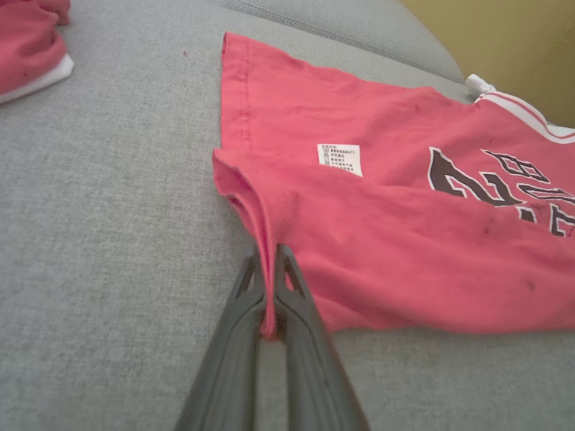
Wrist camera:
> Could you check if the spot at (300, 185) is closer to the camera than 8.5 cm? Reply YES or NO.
NO
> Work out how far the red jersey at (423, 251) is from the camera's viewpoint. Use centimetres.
Roughly 14.5 cm
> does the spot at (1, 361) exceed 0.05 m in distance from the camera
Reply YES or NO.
YES
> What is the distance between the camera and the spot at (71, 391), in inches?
Roughly 3.4 in
